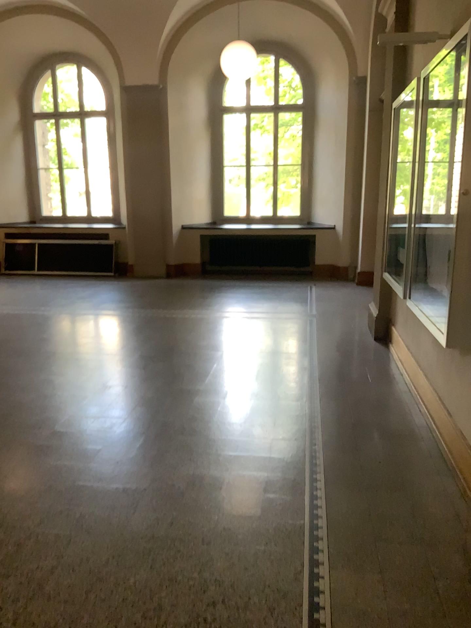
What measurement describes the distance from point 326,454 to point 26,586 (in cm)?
165

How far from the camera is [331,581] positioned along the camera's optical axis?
2.01 metres

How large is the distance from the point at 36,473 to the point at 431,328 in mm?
2252

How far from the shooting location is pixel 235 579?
2010 millimetres

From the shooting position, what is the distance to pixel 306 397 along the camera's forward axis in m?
3.80

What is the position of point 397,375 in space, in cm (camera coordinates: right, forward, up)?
(131, 424, -55)

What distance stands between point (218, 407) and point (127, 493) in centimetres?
112

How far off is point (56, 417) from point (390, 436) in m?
2.15

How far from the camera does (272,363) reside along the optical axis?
451 cm

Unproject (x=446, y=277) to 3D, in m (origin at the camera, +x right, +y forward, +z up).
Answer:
(1.22, 3.03, 0.17)

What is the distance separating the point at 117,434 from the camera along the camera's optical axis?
3250mm

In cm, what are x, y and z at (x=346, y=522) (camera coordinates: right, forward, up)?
(50, 236, -96)

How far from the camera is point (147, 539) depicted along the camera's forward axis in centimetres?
226

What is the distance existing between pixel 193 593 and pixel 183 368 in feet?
8.43

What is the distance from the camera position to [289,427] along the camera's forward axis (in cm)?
333

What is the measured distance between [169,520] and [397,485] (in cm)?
114

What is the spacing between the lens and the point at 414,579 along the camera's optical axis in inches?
79.8

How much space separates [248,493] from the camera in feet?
8.55
